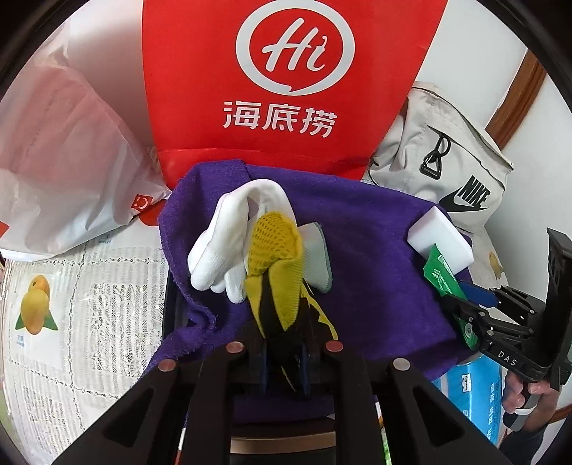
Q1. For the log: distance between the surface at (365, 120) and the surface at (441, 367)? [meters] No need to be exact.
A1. 0.24 m

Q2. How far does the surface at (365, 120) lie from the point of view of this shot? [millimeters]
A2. 166 mm

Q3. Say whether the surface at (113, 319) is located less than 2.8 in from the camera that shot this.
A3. no

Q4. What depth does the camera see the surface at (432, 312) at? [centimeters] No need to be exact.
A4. 19 cm

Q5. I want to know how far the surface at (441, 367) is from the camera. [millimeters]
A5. 142 mm

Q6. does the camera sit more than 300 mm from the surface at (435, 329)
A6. no

